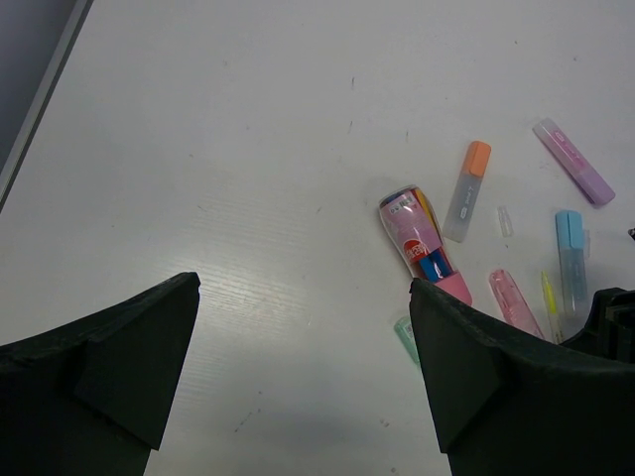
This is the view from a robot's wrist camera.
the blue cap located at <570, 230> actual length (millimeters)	42
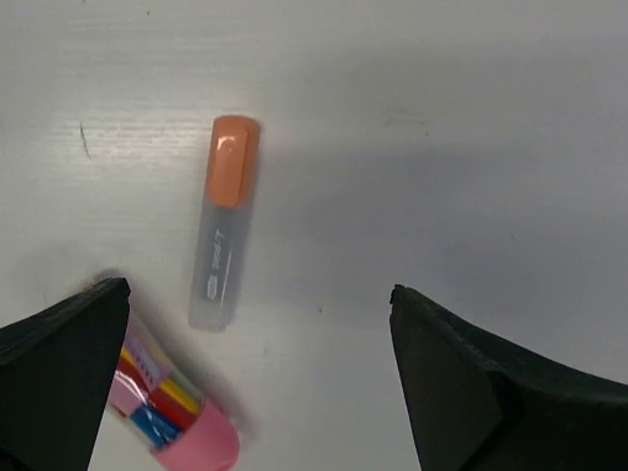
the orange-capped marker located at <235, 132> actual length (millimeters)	122
